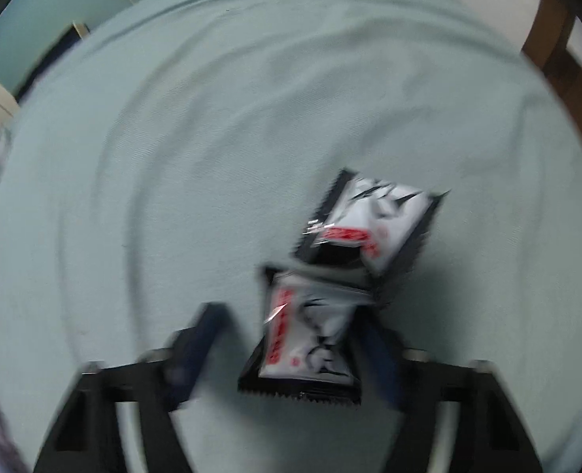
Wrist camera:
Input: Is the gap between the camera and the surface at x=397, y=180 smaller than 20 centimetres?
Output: yep
